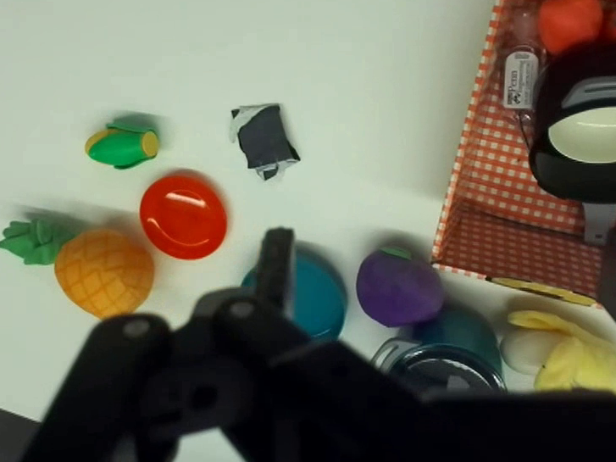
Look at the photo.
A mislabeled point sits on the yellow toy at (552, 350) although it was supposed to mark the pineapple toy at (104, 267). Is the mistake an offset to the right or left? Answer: Right
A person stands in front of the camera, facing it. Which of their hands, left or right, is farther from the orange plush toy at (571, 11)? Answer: Right
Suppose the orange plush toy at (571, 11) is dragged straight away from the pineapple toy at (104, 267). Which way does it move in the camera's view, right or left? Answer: Right
